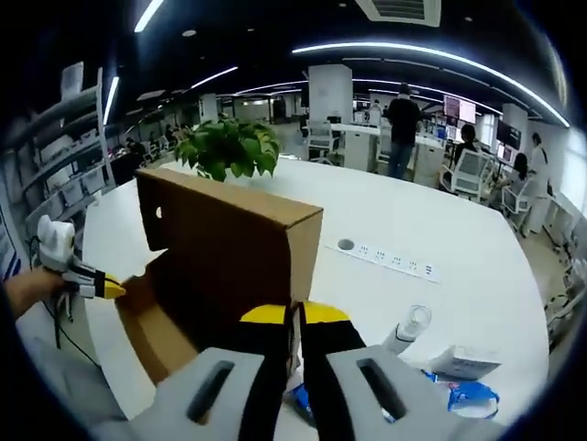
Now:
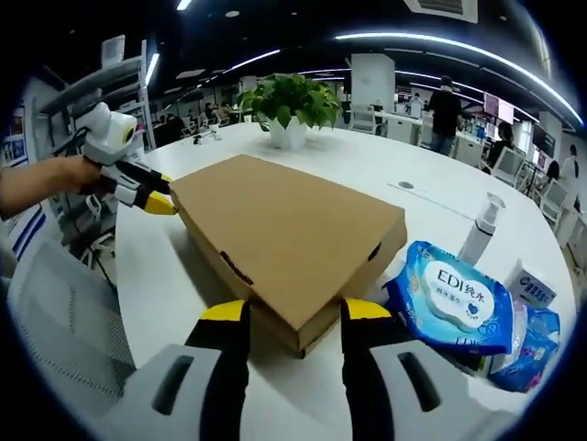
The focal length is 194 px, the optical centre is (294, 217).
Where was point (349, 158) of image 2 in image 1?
hidden
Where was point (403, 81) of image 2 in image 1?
[361, 88]
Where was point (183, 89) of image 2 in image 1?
[145, 110]
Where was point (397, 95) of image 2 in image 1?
[356, 102]
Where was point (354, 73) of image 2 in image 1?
[311, 85]
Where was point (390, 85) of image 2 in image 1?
[348, 95]
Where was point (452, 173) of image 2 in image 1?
[405, 207]
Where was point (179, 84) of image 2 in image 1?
[140, 106]
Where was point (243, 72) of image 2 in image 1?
[202, 90]
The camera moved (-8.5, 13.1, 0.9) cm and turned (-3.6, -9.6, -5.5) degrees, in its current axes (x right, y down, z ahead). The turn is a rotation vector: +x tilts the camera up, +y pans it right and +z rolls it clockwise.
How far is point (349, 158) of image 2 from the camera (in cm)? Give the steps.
Same point in image 1: hidden, so can't triangulate
Depth by eye ≈ 58.2 cm
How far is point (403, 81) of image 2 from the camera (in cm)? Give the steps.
Same point in image 1: (361, 88)
Lens distortion: too large to triangulate
Depth by eye ≈ 390.5 cm
